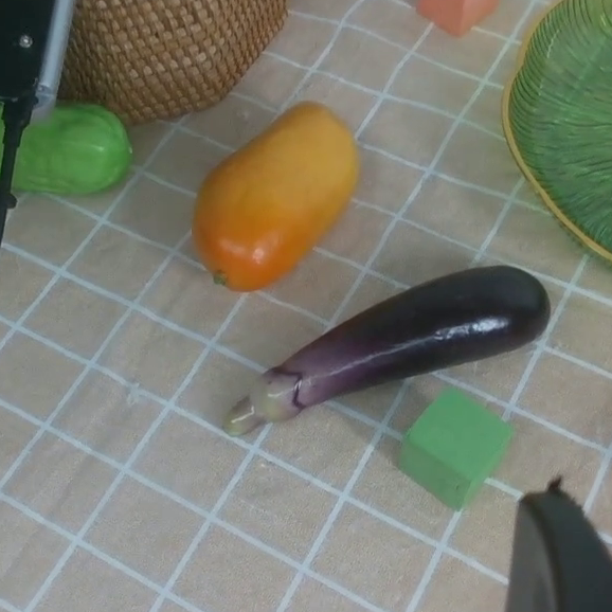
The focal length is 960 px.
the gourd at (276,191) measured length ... 11 centimetres.
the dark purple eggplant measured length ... 15 centimetres.
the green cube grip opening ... 4 centimetres.
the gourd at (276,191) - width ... 6 centimetres.
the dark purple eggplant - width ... 4 centimetres.
